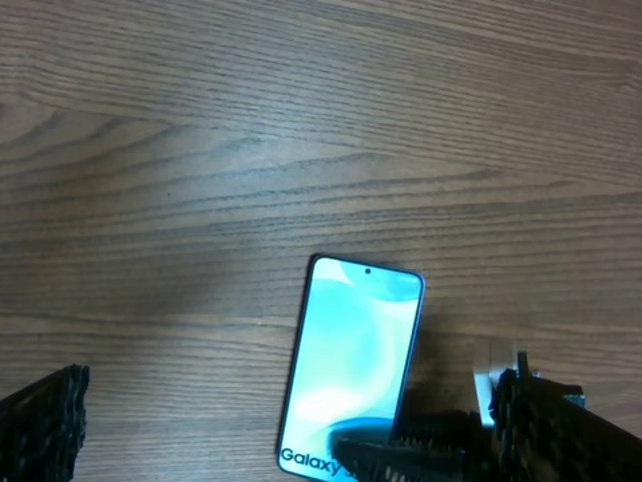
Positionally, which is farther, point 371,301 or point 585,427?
point 371,301

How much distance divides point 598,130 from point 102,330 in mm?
402

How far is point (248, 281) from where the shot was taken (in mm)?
289

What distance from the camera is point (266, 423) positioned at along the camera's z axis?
30.7 cm

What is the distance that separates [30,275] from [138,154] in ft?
0.315

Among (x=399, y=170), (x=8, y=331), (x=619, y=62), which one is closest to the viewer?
(x=8, y=331)

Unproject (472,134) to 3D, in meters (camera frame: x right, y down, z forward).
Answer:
(0.111, -0.079, 0.327)

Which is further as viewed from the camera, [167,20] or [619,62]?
[619,62]

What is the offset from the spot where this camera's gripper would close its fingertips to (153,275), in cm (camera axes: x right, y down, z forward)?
(-10.0, -1.2, 17.4)

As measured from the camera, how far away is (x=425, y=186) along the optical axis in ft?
1.054

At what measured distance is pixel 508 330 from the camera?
0.363 m

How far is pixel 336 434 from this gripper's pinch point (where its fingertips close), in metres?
0.240

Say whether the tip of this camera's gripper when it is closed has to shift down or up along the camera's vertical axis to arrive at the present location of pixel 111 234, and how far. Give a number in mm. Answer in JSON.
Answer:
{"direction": "up", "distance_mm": 38}

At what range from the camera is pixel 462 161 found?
32.8 centimetres

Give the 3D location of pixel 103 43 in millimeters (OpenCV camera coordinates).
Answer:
(-126, -114, 243)

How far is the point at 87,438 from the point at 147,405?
0.042m

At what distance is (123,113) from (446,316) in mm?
268

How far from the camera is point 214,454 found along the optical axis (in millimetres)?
298

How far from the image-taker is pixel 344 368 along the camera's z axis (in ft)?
1.010

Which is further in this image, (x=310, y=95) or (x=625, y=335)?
(x=625, y=335)

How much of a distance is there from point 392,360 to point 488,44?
239mm

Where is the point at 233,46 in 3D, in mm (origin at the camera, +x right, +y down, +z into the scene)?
(-55, -121, 266)

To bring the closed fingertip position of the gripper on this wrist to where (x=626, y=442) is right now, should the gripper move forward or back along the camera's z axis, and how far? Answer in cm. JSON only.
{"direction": "back", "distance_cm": 2.6}

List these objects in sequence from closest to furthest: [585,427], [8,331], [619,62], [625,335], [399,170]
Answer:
[585,427] → [8,331] → [399,170] → [619,62] → [625,335]

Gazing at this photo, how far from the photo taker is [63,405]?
8.2 centimetres

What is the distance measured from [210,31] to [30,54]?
102 mm

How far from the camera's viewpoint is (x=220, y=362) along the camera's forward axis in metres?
0.290
